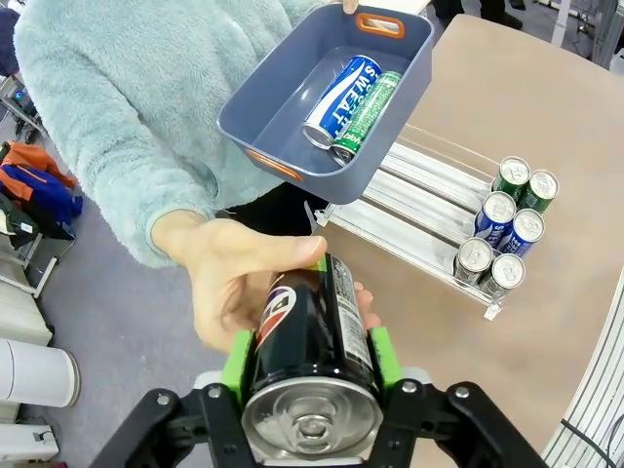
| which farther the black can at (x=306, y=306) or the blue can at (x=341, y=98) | The blue can. |
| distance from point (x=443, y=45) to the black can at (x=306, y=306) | 35 inches. |
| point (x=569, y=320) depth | 20 inches. |
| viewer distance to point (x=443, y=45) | 31 inches. |
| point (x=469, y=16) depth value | 31 inches. |
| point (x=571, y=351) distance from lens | 19 inches. |
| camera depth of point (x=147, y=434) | 3 inches. |
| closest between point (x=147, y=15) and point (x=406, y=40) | Point (x=147, y=15). |
